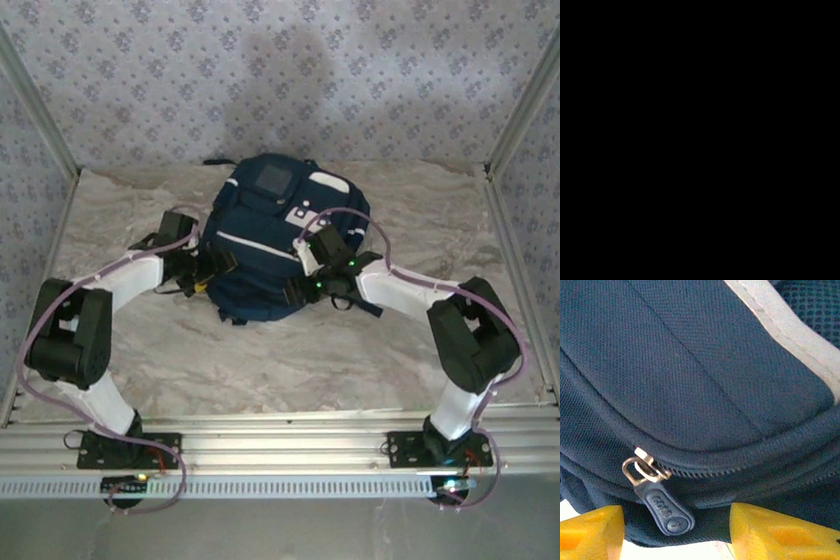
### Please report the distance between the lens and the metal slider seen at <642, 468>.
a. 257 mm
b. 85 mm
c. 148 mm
b. 85 mm

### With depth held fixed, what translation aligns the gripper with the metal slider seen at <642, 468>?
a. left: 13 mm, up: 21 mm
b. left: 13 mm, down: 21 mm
a. left: 13 mm, up: 21 mm

